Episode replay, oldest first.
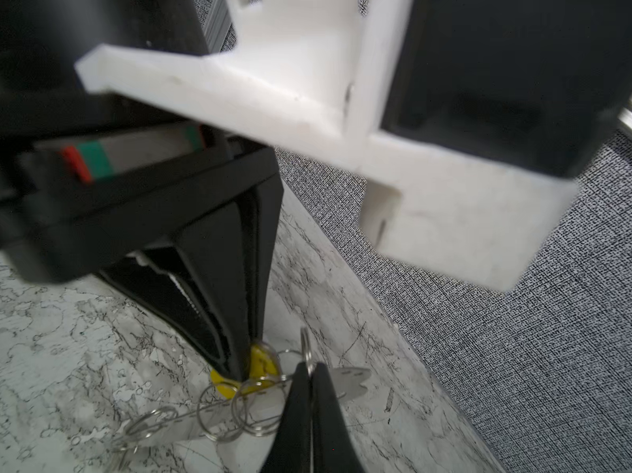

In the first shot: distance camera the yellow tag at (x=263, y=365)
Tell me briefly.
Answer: 11 cm.
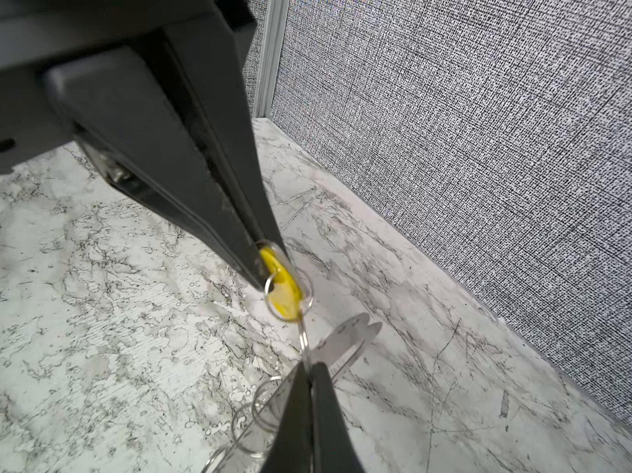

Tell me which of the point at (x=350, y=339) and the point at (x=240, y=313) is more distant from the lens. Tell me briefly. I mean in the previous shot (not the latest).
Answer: The point at (x=350, y=339), it's more distant.
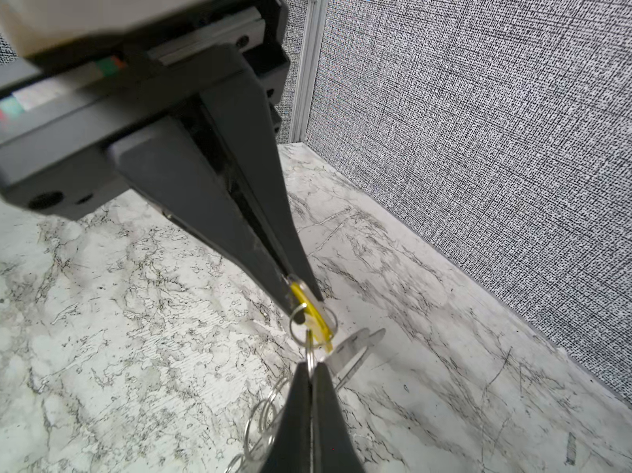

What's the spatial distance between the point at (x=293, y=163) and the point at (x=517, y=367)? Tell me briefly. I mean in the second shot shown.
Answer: The distance is about 58 cm.
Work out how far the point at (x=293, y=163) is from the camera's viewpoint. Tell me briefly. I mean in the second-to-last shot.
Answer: 67 cm from the camera.
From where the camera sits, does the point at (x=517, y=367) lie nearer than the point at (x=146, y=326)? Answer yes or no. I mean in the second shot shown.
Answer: no
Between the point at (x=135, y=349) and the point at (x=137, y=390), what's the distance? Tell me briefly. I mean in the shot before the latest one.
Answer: It comes to 4 cm.
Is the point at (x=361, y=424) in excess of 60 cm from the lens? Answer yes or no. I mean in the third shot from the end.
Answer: no
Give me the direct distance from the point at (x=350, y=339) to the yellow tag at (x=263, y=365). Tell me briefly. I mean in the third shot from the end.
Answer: Close to 37 cm.
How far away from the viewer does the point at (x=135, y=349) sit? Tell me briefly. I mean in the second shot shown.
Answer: Close to 29 cm.
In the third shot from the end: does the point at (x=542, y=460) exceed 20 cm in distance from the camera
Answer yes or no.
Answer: yes
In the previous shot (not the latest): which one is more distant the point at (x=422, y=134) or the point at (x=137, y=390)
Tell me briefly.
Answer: The point at (x=422, y=134), it's more distant.
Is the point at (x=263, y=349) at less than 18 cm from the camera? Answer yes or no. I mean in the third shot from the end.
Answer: yes
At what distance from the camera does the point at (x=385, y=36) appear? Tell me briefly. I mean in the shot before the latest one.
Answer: Looks like 54 cm.
